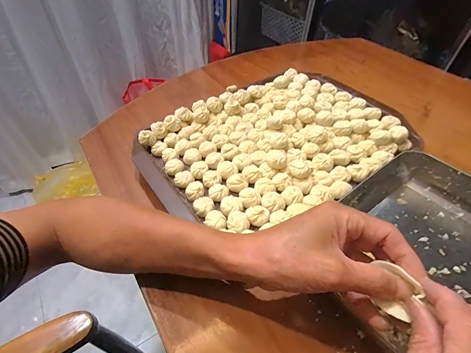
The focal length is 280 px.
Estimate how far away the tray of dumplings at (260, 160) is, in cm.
44.7
